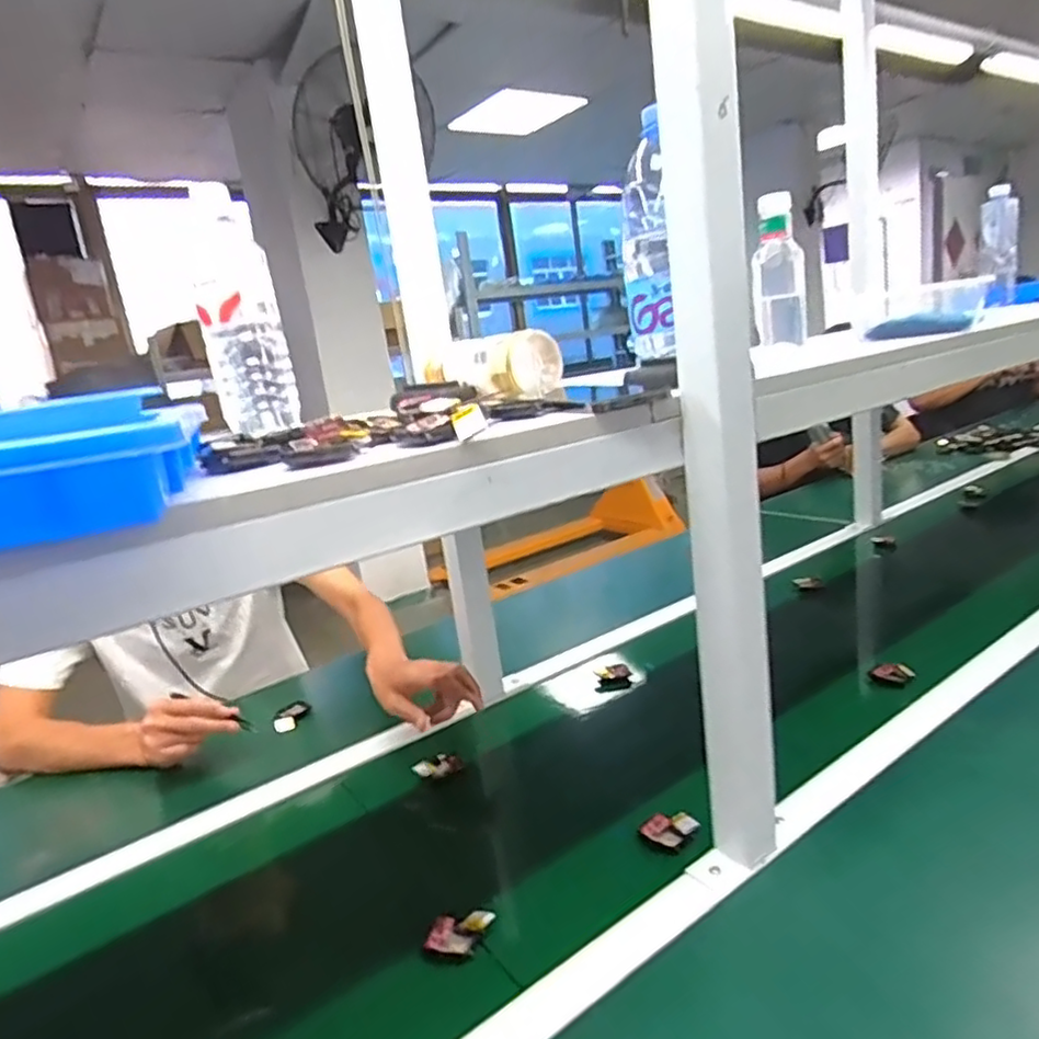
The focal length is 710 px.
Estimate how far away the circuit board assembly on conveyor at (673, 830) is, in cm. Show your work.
Edges: (638, 829), (699, 829)
Physical size ~ 5.9 cm
Size in pixels = 699 - 638 = 61 px
Distance from the camera = focal length * physical size / size in pixels = 710 * 5.9 / 61 = 68.7 cm
